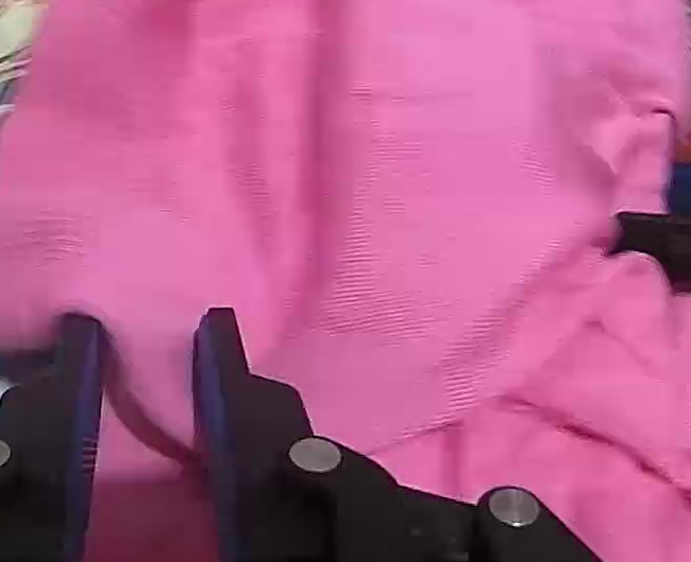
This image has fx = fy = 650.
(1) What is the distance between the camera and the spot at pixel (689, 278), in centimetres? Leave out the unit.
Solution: 17.1
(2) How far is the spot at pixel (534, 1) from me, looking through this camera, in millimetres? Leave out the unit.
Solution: 205
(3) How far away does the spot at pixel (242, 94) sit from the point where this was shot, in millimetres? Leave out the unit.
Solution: 152
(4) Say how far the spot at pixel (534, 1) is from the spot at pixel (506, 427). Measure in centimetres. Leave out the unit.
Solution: 14.2
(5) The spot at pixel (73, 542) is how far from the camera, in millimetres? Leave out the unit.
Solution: 69
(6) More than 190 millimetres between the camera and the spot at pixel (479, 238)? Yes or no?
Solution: no
